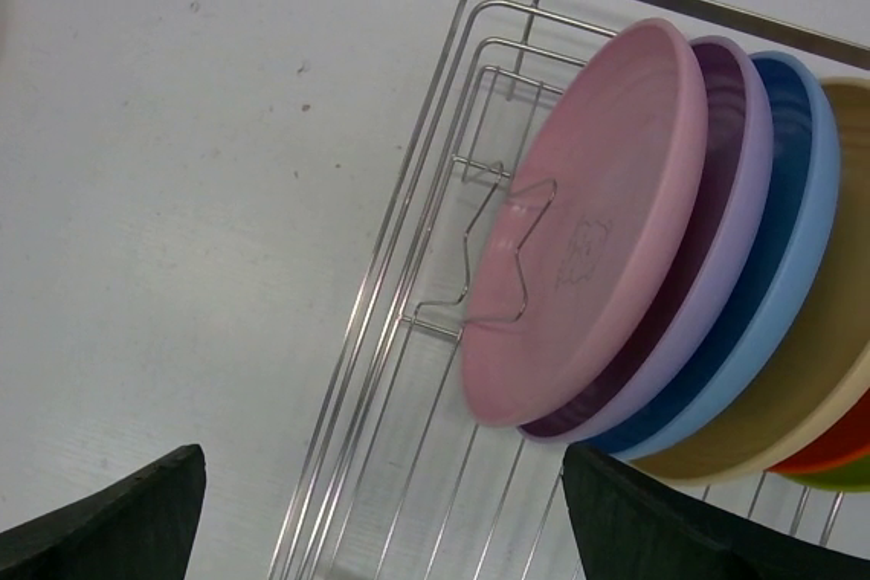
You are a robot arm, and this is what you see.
Looking across the image horizontally, which side of the pink plate seen at (588, 241) are the gripper fingers on?

Left

Horizontal direction for moving the pink plate seen at (588, 241) to the lavender plate seen at (748, 165)? (left/right)

Right

